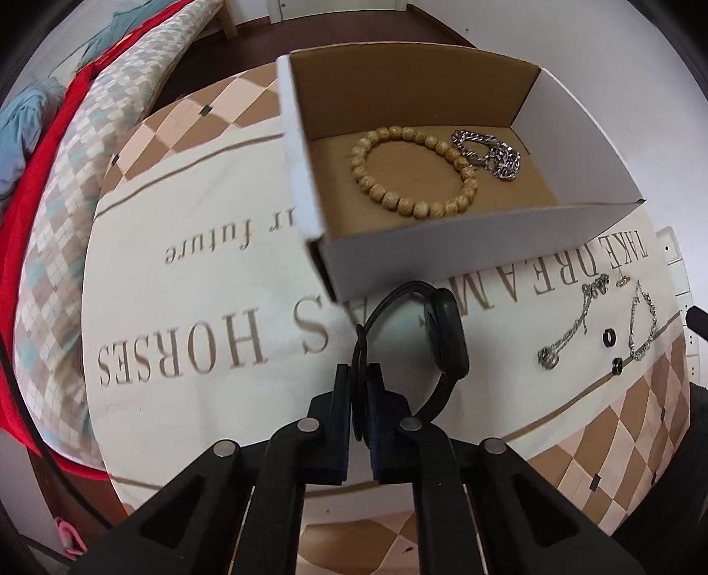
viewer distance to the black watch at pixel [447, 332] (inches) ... 4
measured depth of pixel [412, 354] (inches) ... 5
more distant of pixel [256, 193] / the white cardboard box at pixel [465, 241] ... pixel [256, 193]
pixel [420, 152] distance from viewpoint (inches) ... 6
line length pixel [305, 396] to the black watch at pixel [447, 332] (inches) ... 3
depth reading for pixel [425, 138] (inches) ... 6
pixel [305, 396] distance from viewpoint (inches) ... 5
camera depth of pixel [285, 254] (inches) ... 6
